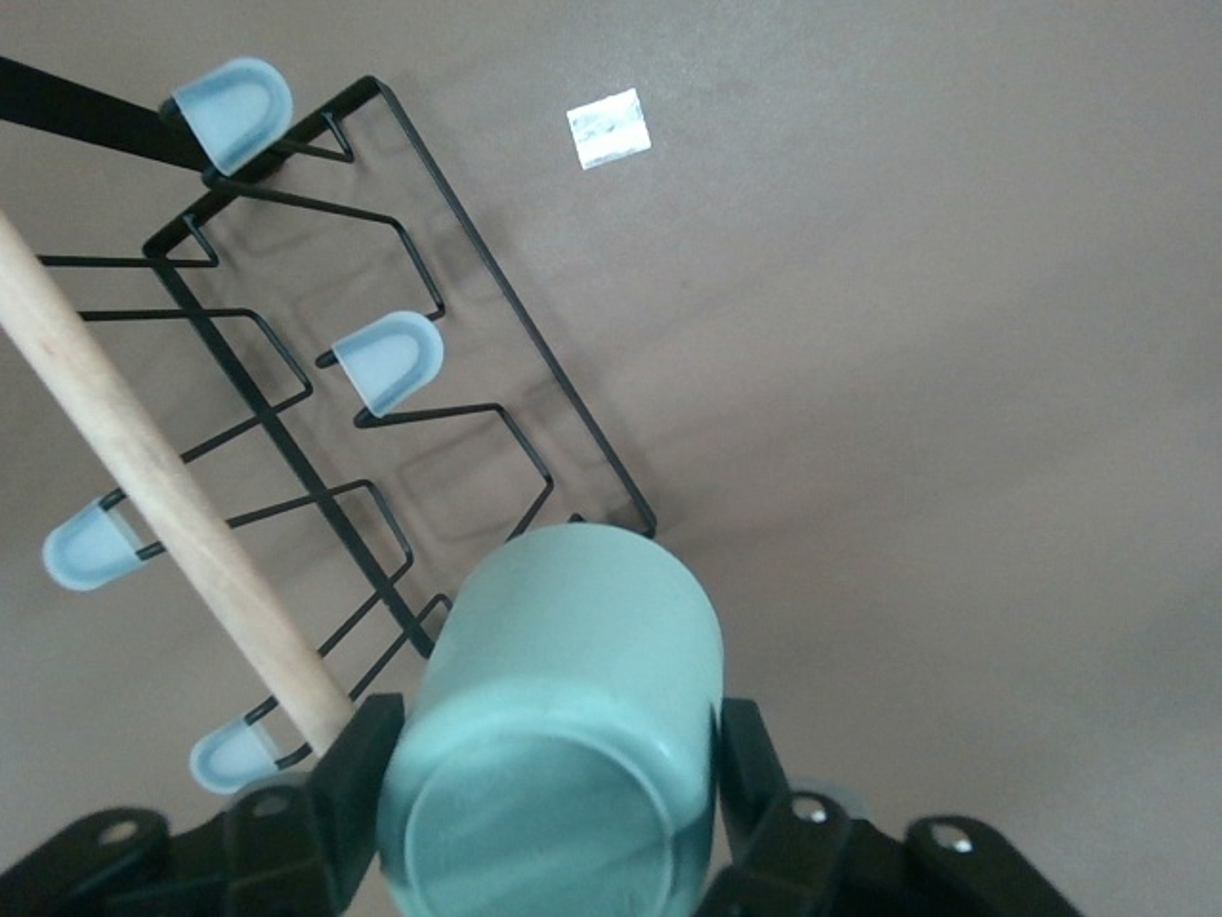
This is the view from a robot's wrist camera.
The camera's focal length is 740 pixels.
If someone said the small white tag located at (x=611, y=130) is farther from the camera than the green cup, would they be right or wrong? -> right
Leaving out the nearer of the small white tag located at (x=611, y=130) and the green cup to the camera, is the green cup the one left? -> no
